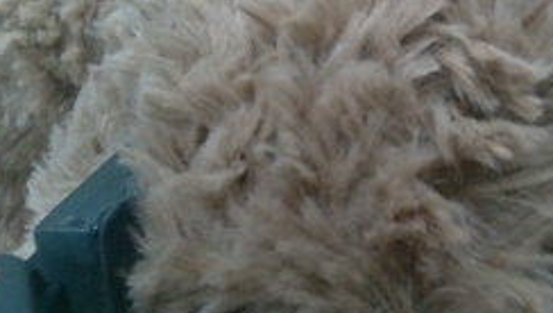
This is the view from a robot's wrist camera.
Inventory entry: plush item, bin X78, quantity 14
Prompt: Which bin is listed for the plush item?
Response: Bin X78

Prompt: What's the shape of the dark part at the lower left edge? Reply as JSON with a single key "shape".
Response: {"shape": "blocky, with straight edges and a squared-off corner"}

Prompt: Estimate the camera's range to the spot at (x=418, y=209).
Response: About 6.3 cm.

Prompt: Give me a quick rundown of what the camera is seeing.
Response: Shaggy tan fur, like that on a plush toy, fills nearly the whole frame at close range. A dark, blocky part, probably the gripper's own finger, pokes in at the lower left and sits right up against the fur. The image is a bit soft and there's almost no background visible.

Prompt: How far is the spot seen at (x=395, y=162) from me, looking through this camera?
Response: About 6.4 cm.

